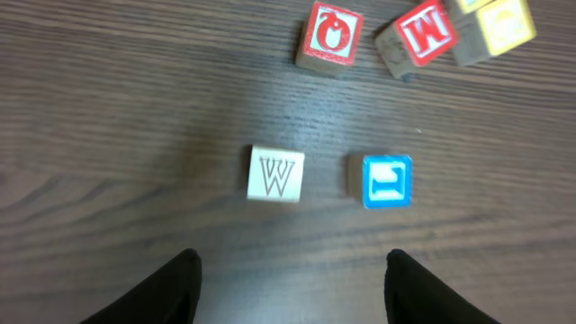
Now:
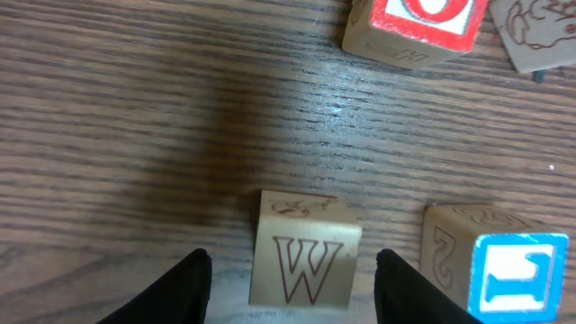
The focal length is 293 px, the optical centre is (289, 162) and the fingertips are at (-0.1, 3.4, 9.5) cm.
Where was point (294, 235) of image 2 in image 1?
[270, 157]
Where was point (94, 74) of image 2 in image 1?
[157, 79]
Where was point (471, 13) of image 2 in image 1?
[351, 47]
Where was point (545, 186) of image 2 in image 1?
[416, 142]
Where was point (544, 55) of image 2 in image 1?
[399, 67]
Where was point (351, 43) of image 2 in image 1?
[299, 61]
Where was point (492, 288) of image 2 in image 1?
[375, 186]
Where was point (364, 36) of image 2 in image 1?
[303, 58]
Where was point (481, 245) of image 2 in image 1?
[367, 162]
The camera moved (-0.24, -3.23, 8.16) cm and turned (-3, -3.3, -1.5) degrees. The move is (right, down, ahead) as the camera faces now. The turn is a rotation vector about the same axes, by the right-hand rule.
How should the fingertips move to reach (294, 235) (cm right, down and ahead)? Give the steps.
Match in image 1: (270, 157)
Lens distortion: small
Without the rotation = (270, 157) rotated by (3, 3.3, 1.5) degrees = (287, 141)
Shift in y = 141 - 235 = -94 px
Pixels from centre = 141 - 162 = -21 px
Depth = (focal length * move down - pixels from centre * move ahead) / shift = (293 * (-3.23) - (-21) * 8.16) / (-94) = (-946.39 - (-171.36)) / (-94) = -775.03 / (-94) = 8.2 cm
Right of the camera = (x - centre x) * depth / focal length = (294 - 289) * 8.2 / 293 = 0.1 cm
Down from the camera = (y - centre y) * depth / focal length = (235 - 162) * 8.2 / 293 = 2.0 cm
From the fingertips = (right, down, depth) - fingertips = (0.1, 2.0, 8.2) - (-0.1, 3.4, 9.5) = (0.2, -1.4, -1.3) cm
If I closed now, would that point be between the fingertips? maybe
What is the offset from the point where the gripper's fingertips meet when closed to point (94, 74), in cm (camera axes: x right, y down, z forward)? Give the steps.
Match in image 1: (157, 79)
Lens distortion: small
Without the rotation = (157, 79) rotated by (3, 3.3, 1.5) degrees = (177, 61)
Shift in x = 177 - 94 = 83 px
Pixels from centre = 177 - 289 = -112 px
Depth = (focal length * move right - pixels from centre * move ahead) / shift = (293 * (-0.24) - (-112) * 8.16) / 83 = (-70.32 - (-913.92)) / 83 = 843.6 / 83 = 10.2 cm
Right of the camera = (x - centre x) * depth / focal length = (94 - 289) * 10.2 / 293 = -6.8 cm
Down from the camera = (y - centre y) * depth / focal length = (74 - 162) * 10.2 / 293 = -3.1 cm
From the fingertips = (right, down, depth) - fingertips = (-6.8, -3.1, 10.2) - (-0.1, 3.4, 9.5) = (-6.7, -6.5, 0.7) cm
If I closed now, would that point be between the fingertips? no
